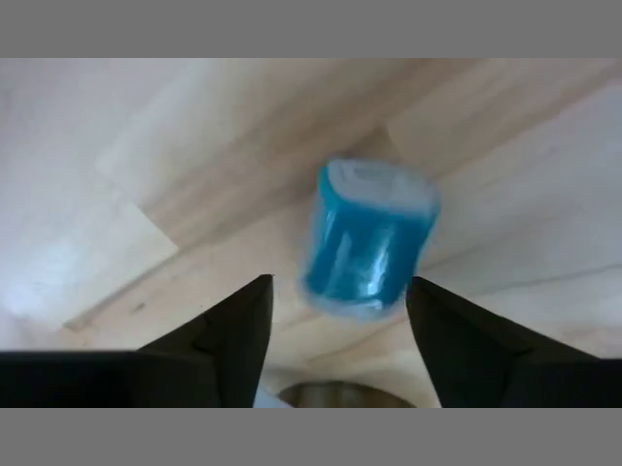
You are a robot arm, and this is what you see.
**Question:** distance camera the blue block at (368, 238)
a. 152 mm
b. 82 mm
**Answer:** b.

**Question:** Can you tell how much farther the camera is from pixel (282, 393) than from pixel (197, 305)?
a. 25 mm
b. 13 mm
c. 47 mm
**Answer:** a.

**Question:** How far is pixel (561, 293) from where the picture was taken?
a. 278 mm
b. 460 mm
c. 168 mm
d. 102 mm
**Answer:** d.

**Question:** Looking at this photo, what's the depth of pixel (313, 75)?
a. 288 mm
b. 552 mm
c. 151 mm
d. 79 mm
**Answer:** d.

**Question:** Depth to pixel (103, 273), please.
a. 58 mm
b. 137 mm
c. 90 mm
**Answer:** b.

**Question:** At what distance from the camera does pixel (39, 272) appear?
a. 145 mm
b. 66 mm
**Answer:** a.

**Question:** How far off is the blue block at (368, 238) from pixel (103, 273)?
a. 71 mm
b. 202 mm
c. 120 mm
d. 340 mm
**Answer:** c.

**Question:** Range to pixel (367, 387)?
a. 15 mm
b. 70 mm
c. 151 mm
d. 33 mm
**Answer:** c.

